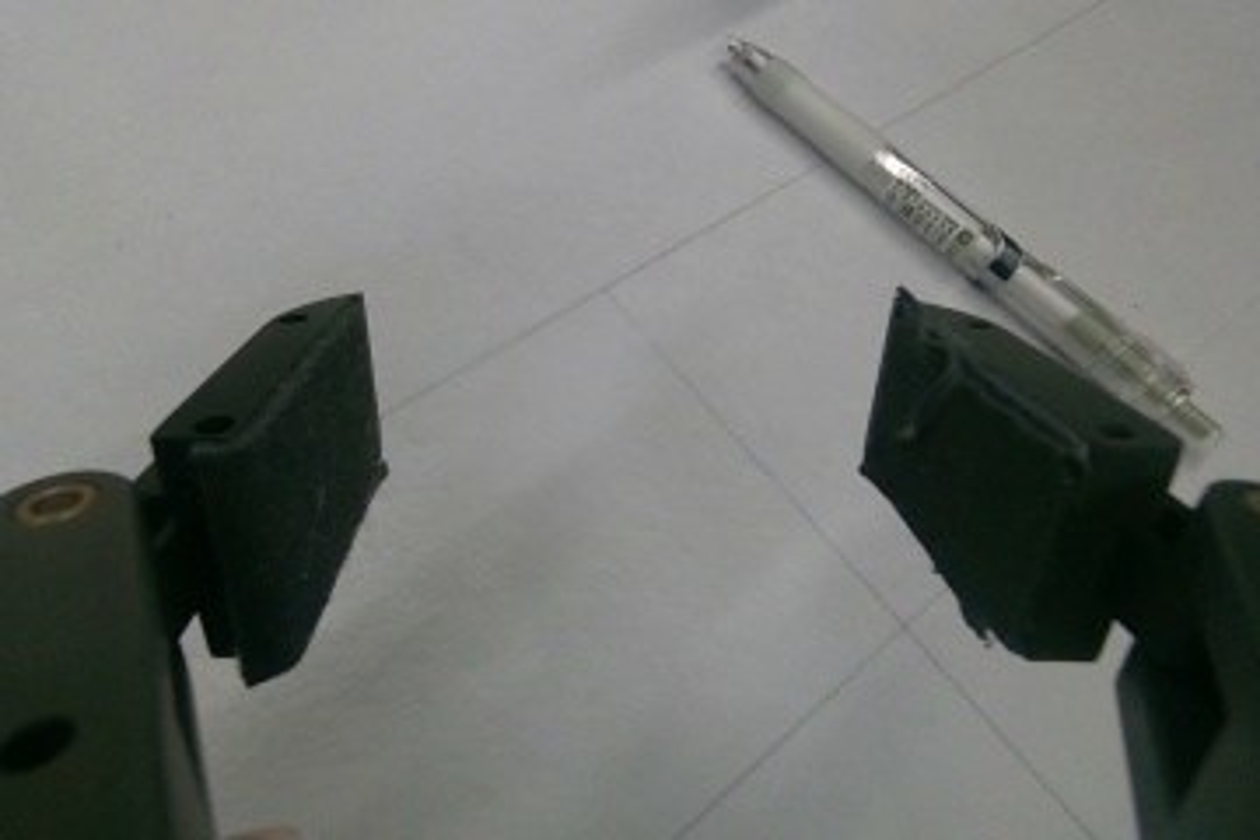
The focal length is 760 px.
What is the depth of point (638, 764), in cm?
12.7
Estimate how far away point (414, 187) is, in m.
0.18
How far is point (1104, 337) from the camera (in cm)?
16.9
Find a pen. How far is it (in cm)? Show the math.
Location: (1076, 323)
Edges: (733, 62), (1216, 433)
Span in the image = √((1216 - 733)² + (433 - 62)²) = 609 px
Physical span ≈ 14.4 cm
Depth = focal length × physical span / span in the image = 760 × 14.4 / 609 = 18.0 cm
